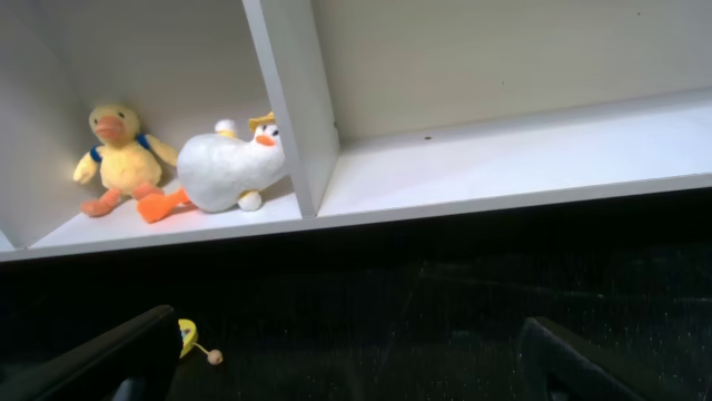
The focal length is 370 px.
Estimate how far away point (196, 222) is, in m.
0.354
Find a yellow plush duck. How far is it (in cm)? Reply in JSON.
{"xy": [125, 157], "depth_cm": 42.4}
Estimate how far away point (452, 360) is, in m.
0.272
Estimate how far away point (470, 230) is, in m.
0.409
